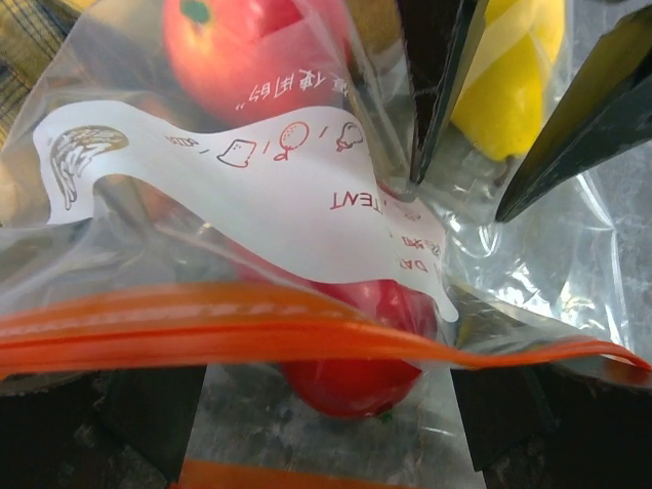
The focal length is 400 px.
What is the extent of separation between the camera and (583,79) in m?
0.113

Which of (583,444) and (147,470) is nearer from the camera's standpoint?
(583,444)

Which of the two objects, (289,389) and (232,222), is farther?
(289,389)

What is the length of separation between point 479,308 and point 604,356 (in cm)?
3.6

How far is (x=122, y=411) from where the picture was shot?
84mm

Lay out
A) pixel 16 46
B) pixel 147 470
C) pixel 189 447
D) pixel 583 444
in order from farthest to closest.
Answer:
pixel 16 46
pixel 189 447
pixel 147 470
pixel 583 444

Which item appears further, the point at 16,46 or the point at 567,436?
the point at 16,46

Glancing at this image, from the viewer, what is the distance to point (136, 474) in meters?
0.090

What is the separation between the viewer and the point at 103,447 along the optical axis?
0.076 m

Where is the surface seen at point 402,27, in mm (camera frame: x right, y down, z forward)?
(20, -56, 103)

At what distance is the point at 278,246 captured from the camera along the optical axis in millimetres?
94

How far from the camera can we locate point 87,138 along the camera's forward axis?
0.110 meters

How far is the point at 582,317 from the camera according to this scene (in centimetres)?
17.7

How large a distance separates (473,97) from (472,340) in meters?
0.133

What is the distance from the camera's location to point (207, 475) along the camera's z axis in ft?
0.447

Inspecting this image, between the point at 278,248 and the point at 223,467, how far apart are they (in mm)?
91

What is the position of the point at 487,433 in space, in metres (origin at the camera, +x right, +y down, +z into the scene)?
(0.043, 0.050, 0.105)

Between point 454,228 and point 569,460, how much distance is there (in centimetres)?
13.5

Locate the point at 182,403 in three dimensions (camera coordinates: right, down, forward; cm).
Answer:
(-4.2, 4.6, 11.7)

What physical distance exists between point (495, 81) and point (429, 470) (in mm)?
170

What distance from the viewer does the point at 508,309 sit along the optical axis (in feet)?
0.572

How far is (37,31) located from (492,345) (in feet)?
0.637

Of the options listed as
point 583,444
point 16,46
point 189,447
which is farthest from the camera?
point 16,46
